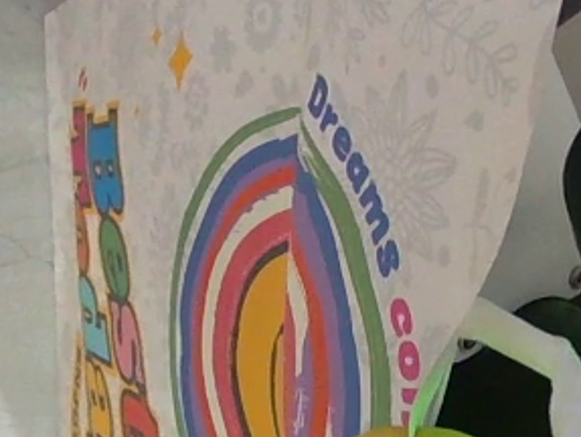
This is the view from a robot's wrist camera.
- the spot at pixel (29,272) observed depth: 312 millimeters
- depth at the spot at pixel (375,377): 112 millimeters
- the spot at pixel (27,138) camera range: 309 millimeters
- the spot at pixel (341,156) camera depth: 120 millimeters
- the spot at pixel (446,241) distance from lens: 97 millimeters
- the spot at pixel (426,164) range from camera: 101 millimeters
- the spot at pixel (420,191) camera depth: 102 millimeters
